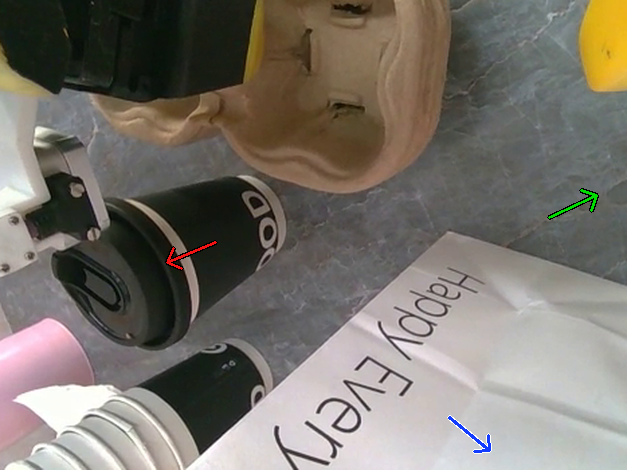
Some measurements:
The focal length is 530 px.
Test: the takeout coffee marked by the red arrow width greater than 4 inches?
no
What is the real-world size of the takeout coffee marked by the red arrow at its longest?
5.1 inches
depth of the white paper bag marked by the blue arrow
6.5 inches
